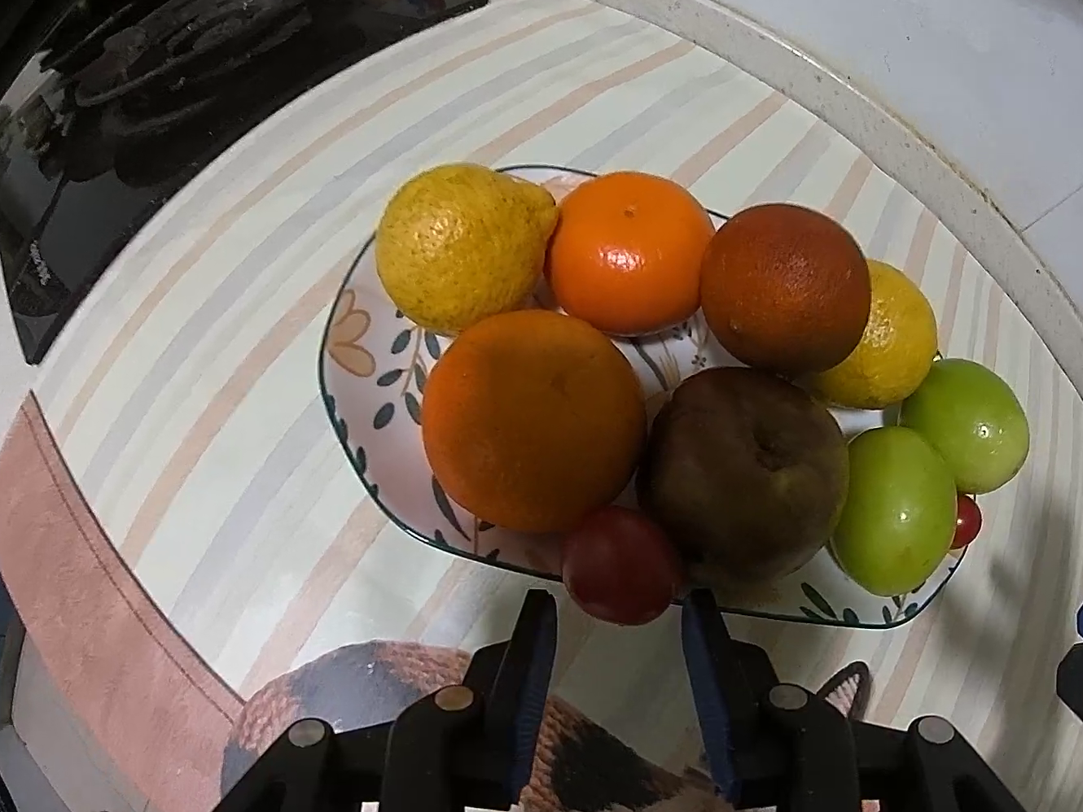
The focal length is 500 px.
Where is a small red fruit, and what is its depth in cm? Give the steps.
Position in the image: (622, 574)
Edge pixels: (580, 523), (660, 614)
Size in pixels = √((660 − 580)² + (614 − 523)²) = 121 px
Physical size ≈ 3.0 cm
Depth = focal length × physical size ÷ size in pixels = 500 × 3.0 ÷ 121 = 12.4 cm
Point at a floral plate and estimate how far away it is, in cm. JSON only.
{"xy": [374, 361], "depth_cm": 15.4}
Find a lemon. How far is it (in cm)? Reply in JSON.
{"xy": [464, 233], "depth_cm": 12.2}
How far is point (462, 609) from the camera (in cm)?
16.0
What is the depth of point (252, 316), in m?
0.162
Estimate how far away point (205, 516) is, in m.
0.142
